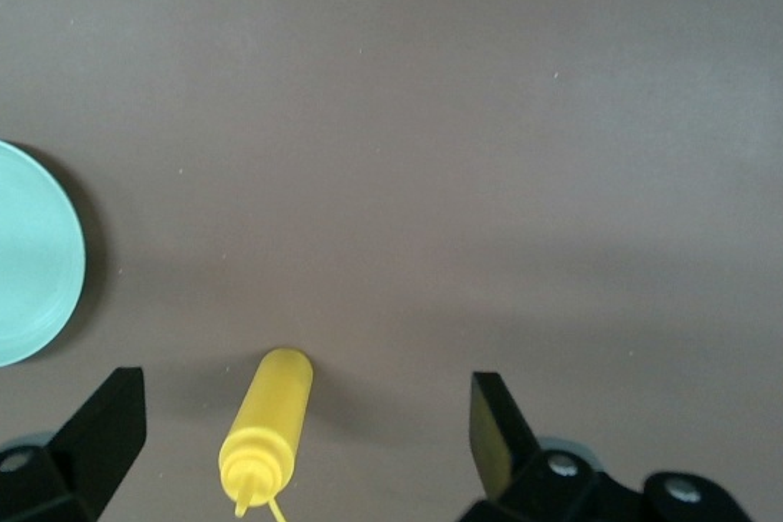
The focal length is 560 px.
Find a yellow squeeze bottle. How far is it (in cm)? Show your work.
Location: (257, 452)
Opposite edges: (232, 426), (298, 439)
Size in the image = sqrt((298 - 232)**2 + (439 - 426)**2) = 67 px
True size ~ 4.4 cm
Depth = focal length * true size / size in the image = 560 * 4.4 / 67 = 36.8 cm
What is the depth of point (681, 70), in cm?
44.5
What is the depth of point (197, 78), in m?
0.457
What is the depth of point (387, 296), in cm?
47.0
